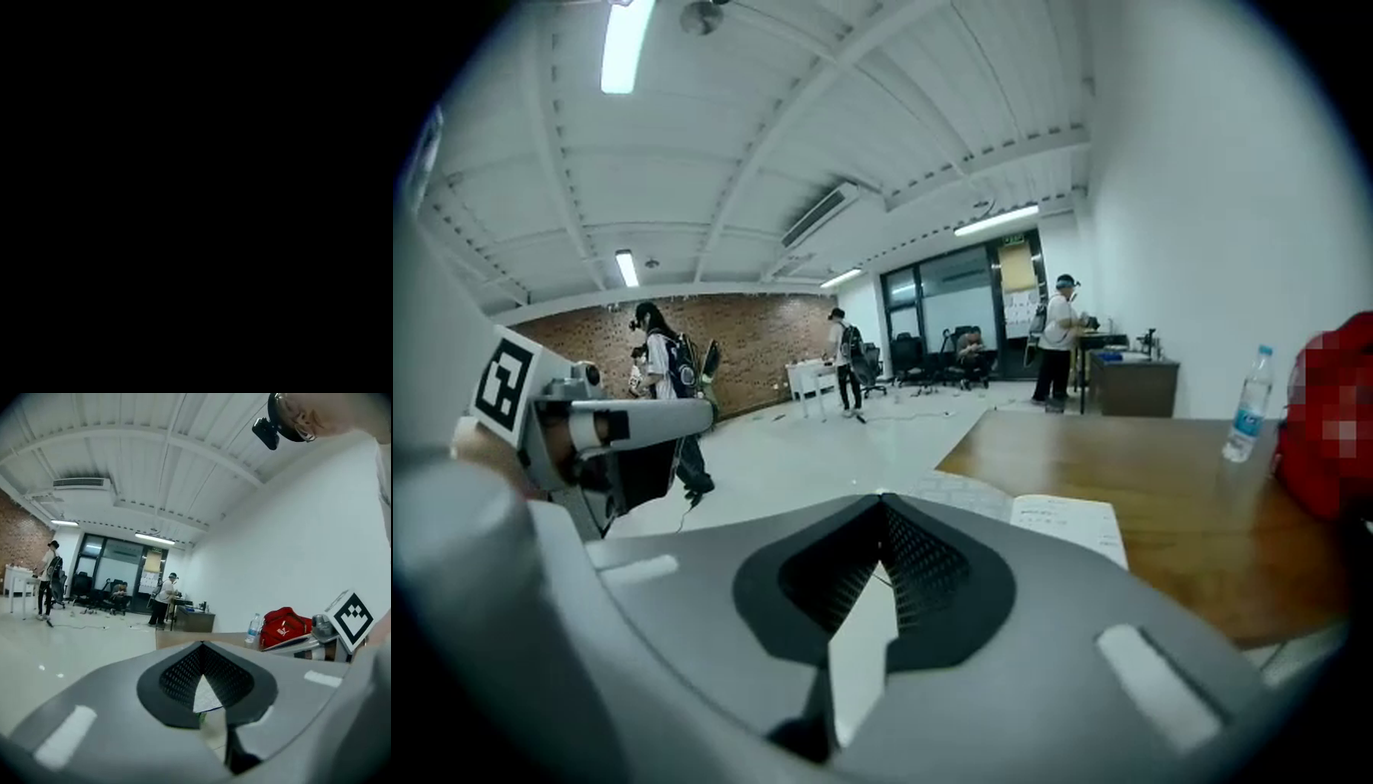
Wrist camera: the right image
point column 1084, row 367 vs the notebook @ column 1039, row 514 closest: the notebook @ column 1039, row 514
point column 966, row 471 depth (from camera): 1.4 feet
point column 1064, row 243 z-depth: 8.4 feet
